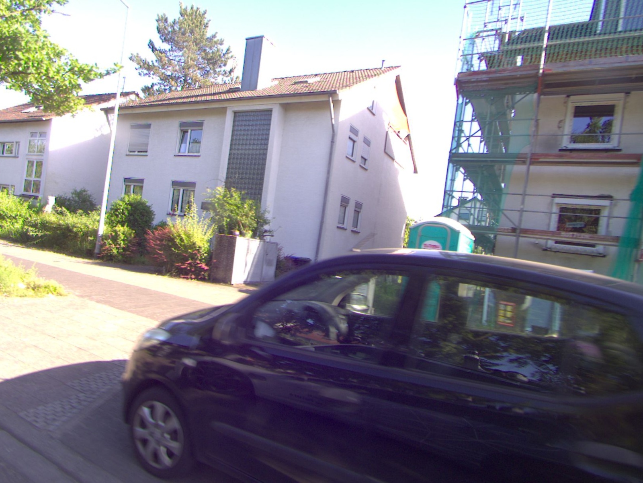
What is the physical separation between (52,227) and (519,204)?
16409 millimetres

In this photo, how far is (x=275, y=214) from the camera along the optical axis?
1626cm

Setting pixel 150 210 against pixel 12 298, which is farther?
pixel 150 210

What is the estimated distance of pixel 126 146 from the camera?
20.8m

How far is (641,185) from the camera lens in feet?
32.6

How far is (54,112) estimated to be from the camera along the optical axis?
348 inches

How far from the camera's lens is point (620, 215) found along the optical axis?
11058 mm

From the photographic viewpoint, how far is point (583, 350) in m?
2.41

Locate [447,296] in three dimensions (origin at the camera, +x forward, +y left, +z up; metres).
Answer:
(2.15, -0.67, -0.28)

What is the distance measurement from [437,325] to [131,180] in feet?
69.0

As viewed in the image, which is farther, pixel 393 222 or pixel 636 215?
pixel 393 222

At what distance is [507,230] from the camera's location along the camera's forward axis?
1134cm

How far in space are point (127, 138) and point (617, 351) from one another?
22940 millimetres

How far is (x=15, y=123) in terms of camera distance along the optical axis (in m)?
25.8

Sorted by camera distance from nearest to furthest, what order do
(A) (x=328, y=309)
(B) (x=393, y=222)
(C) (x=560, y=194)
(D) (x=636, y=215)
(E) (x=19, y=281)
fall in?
(A) (x=328, y=309) → (E) (x=19, y=281) → (D) (x=636, y=215) → (C) (x=560, y=194) → (B) (x=393, y=222)

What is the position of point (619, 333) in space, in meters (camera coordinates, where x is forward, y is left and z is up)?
(1.72, -1.24, -0.37)

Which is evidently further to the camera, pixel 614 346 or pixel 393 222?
pixel 393 222

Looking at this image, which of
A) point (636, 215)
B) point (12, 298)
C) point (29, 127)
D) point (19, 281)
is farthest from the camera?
point (29, 127)

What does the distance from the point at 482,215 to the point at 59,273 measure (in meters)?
11.2

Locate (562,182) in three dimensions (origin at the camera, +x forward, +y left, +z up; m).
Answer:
(11.71, -6.80, 1.60)

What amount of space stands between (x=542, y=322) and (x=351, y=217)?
15594 millimetres

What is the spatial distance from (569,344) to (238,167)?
51.6 feet

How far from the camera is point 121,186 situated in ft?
68.1
